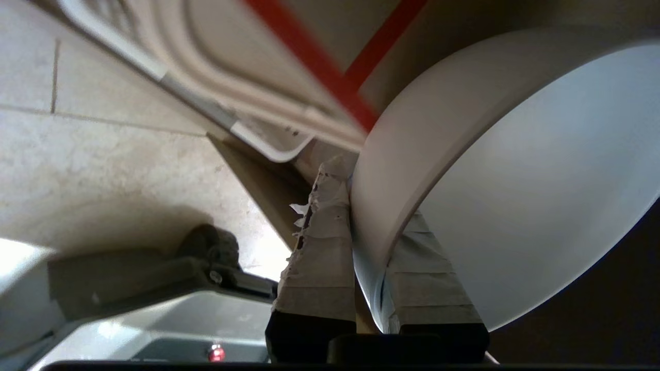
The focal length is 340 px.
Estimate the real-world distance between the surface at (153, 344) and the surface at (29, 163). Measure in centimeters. My estimate is 33.2 centimeters.
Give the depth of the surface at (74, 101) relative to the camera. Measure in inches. 19.4 inches from the camera.
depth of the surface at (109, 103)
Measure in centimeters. It's roughly 51.8 centimeters from the lens.
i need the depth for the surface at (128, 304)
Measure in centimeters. 44.1 centimeters from the camera.
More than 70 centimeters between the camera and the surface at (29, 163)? no
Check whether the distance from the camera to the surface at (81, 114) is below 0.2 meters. no
